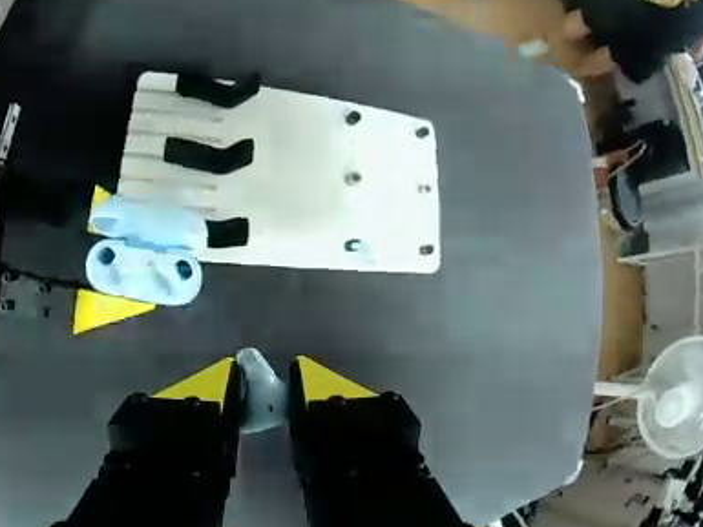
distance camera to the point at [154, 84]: 11 in
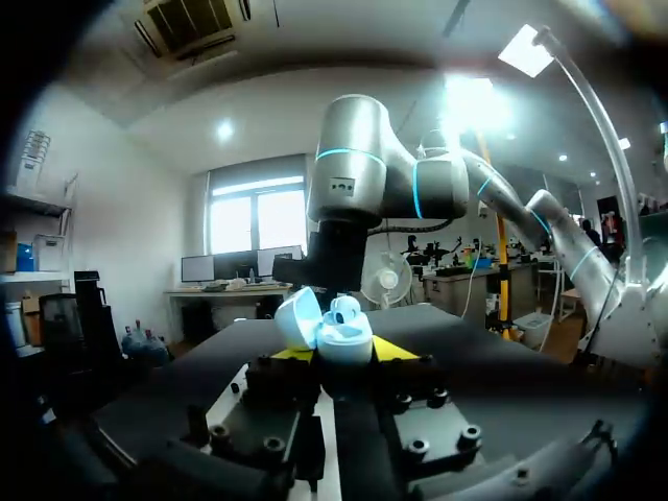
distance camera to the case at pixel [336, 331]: 4 in
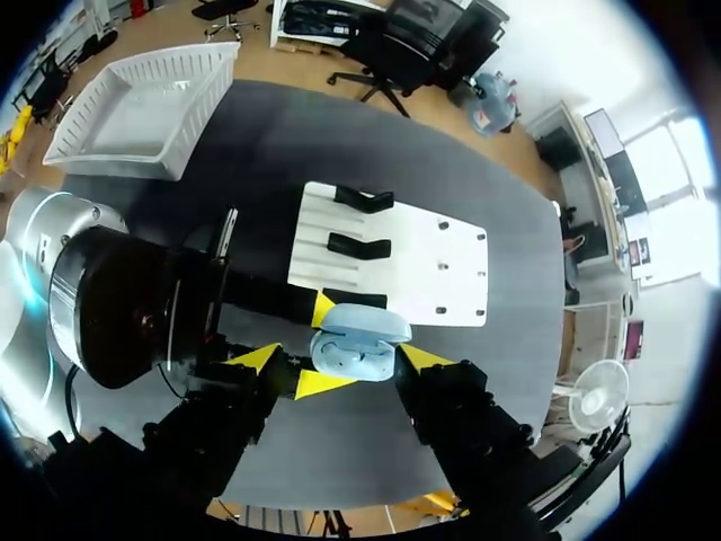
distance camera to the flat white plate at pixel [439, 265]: 12 in
